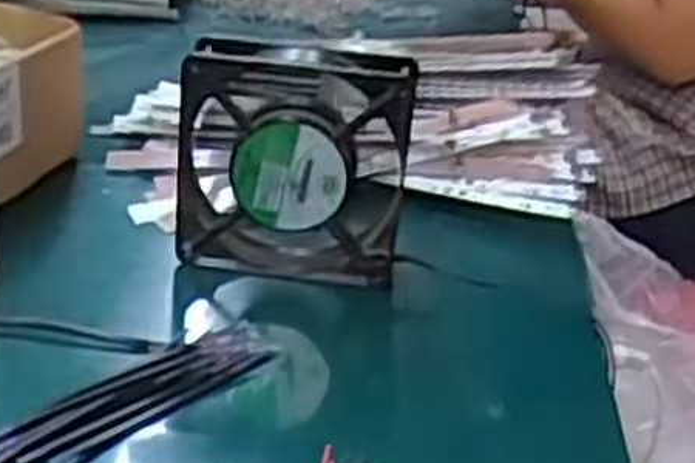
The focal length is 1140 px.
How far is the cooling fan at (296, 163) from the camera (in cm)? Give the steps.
Endpoints: (296, 45), (296, 281)
Real size ≈ 12.7 cm
Size in pixels = 281 - 45 = 236 px
Depth = focal length × real size / size in pixels = 1140 × 12.7 / 236 = 61.3 cm
